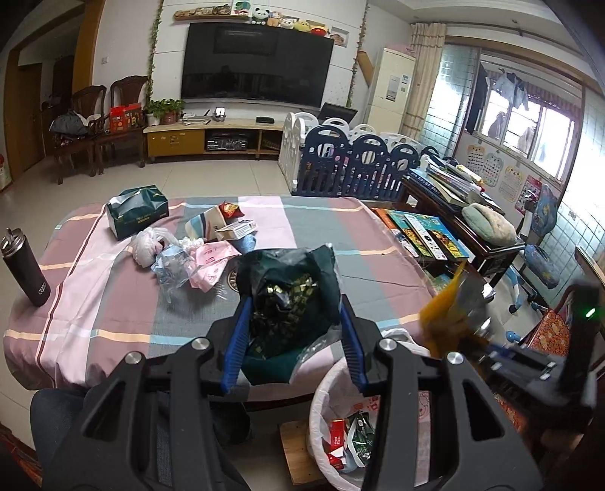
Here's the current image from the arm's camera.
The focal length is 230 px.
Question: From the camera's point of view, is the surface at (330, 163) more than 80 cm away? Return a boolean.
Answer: True

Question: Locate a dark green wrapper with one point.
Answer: (291, 306)

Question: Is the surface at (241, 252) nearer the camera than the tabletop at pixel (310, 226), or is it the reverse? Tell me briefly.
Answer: Should be the surface at (241, 252).

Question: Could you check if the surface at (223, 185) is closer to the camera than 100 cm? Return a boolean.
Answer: False

